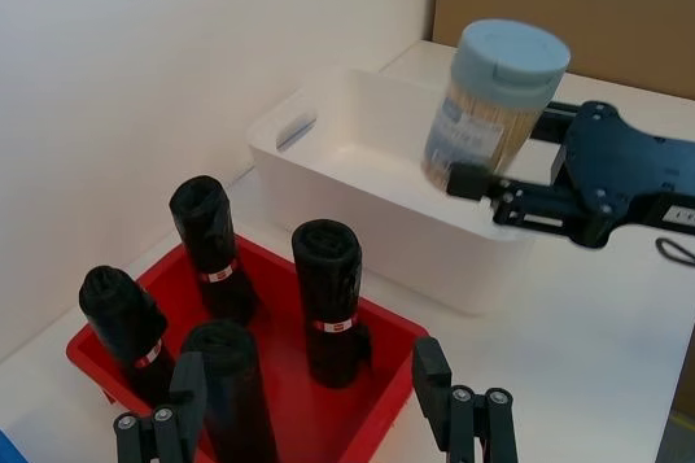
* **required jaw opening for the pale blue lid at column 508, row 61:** 48 mm.
